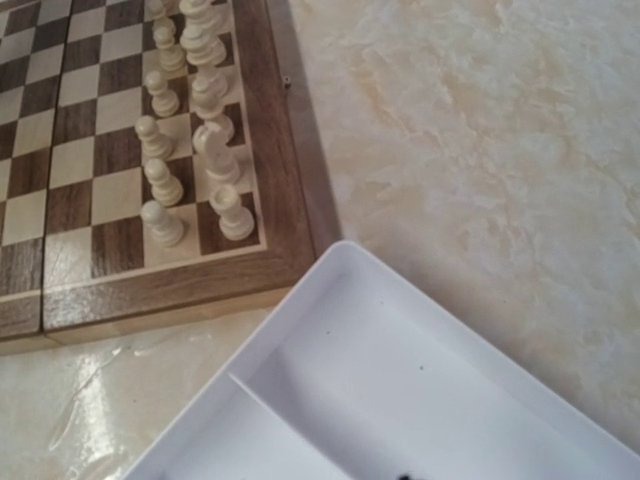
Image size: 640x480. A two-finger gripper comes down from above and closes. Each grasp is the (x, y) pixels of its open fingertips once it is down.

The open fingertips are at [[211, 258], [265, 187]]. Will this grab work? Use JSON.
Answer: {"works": true}

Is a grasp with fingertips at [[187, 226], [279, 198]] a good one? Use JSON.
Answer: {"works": true}

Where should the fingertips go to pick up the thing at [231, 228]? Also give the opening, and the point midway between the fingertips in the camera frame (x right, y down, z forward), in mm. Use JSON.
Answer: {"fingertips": [[202, 237], [269, 205]], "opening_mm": 36, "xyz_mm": [-38, -9, 246]}

